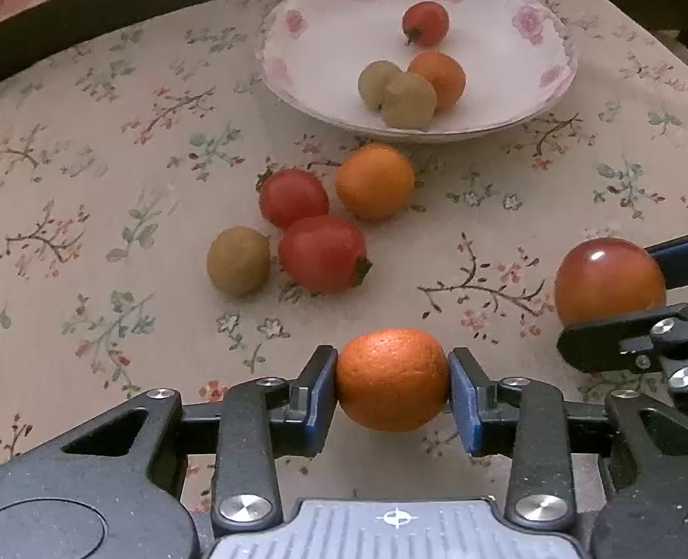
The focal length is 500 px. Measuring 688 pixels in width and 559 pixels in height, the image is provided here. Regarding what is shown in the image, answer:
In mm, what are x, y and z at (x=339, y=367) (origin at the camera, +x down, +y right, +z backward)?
(26, -1, -144)

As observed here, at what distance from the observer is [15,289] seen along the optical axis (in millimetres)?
213

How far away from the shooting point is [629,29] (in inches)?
12.00

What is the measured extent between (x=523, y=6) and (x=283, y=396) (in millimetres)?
286

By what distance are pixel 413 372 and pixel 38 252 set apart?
0.661ft

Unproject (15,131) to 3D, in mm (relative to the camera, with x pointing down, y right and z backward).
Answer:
(-96, -229, -282)

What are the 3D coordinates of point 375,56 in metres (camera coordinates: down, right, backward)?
(-0.135, 0.017, -0.283)

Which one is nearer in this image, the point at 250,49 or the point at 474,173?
the point at 474,173

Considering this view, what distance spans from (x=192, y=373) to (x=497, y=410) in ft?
0.410

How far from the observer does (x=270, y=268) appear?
0.666ft

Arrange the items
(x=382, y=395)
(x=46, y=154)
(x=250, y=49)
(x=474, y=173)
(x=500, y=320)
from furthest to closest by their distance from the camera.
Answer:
(x=250, y=49)
(x=46, y=154)
(x=474, y=173)
(x=500, y=320)
(x=382, y=395)

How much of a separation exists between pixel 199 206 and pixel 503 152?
0.508 ft

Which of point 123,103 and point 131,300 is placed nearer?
point 131,300

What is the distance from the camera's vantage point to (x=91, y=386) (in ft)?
0.611

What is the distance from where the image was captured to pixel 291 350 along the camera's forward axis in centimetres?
19.4

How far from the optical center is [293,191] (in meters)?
0.209

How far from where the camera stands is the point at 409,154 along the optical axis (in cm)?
24.6

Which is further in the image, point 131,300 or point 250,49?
point 250,49

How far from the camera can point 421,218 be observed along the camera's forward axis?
22.5cm

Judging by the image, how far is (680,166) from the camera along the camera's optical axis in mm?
231

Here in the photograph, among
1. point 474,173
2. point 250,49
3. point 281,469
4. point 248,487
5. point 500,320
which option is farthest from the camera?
point 250,49

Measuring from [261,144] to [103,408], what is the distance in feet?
0.504

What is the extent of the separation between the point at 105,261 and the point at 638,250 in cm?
22.7
